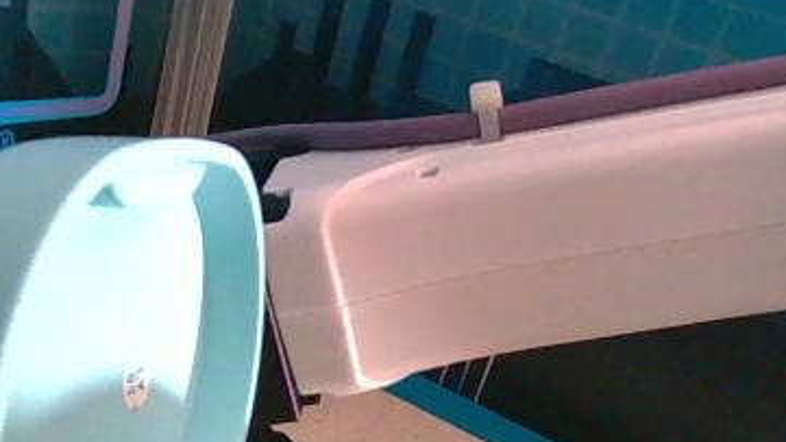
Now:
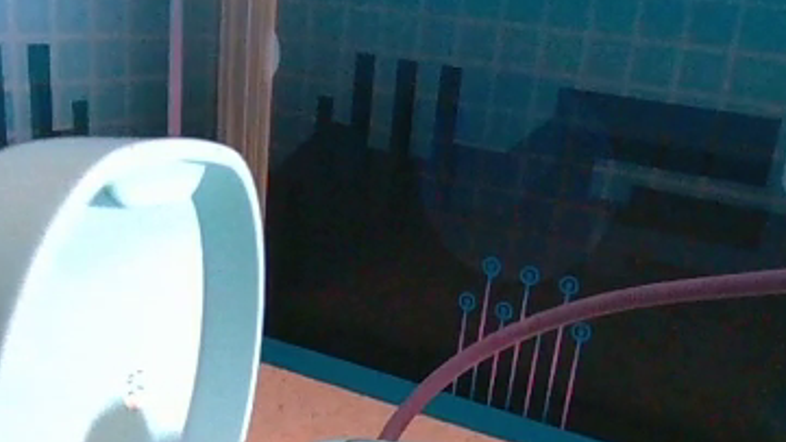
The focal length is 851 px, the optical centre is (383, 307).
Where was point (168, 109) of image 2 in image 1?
[119, 6]
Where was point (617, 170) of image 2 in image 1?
hidden
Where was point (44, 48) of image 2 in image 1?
out of view
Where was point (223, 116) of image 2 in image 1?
[177, 23]
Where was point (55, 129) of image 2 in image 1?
out of view
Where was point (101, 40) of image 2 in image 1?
out of view
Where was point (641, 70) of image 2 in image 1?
[618, 55]
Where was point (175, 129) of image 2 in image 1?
[123, 27]
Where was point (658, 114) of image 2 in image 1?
hidden
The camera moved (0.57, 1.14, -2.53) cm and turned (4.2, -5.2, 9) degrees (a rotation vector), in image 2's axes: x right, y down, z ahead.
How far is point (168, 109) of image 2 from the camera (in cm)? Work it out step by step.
In image 1: (119, 6)
Lens distortion: small
With the camera's turn undone = (119, 6) rotated by (-4.2, 5.2, -9) degrees = (169, 118)
Disparity in y = 118 - 109 = 9 px, too small to triangulate
Depth ≈ 77.0 cm
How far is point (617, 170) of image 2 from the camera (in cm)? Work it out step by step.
In image 1: hidden, so can't triangulate
Depth ≈ 70.0 cm
